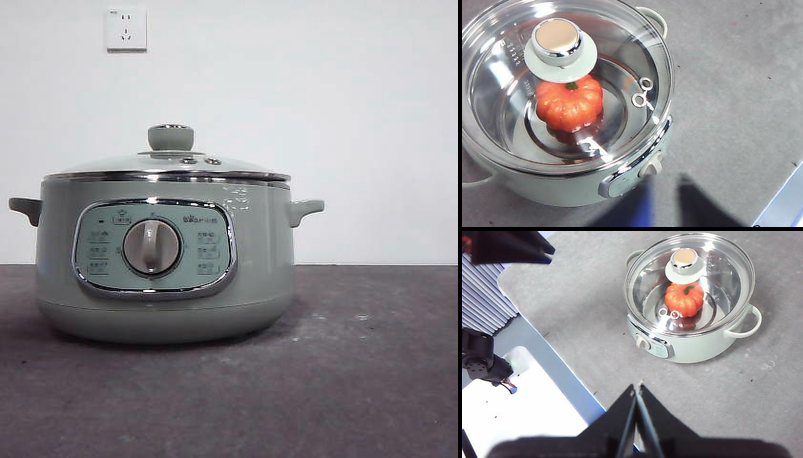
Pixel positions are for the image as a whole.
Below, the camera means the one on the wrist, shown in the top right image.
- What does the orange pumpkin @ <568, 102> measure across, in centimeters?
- Approximately 5.3 centimeters.
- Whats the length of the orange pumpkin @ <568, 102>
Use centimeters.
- close to 7.9 centimeters
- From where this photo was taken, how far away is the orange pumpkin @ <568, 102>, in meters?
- Maybe 0.364 meters.
